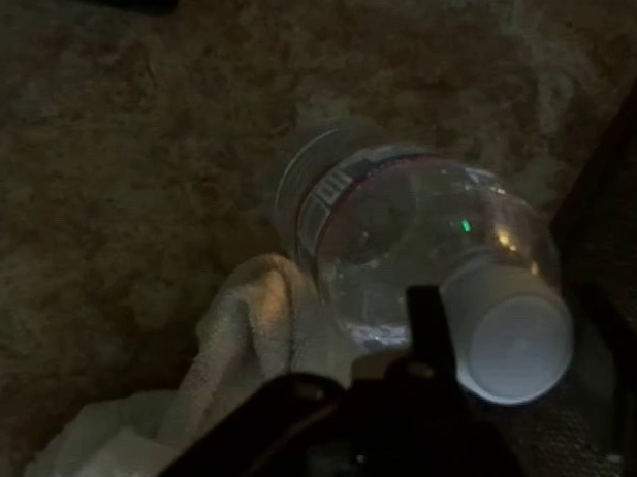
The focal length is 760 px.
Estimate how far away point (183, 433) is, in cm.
28.2
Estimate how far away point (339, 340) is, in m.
0.31
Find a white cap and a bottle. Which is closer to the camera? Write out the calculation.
White cap: at (511, 321), depth ≈ 15.7 cm
Bottle: at (395, 218), depth ≈ 19.5 cm
Depths: 15.7 < 19.5
Answer: white cap
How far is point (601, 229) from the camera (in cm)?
34.7
